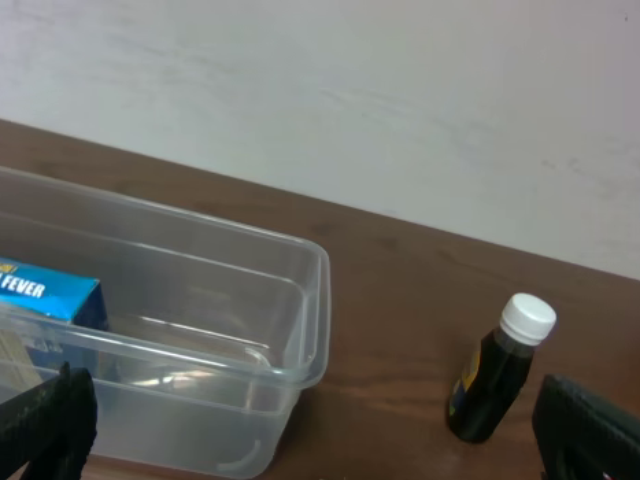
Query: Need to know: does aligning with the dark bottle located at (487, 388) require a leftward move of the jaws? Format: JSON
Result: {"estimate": false}
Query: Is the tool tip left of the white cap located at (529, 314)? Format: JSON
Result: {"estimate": true}
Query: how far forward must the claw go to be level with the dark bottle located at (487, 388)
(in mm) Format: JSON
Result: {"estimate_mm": 160}
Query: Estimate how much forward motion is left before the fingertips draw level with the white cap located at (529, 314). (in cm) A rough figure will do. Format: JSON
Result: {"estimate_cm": 16}
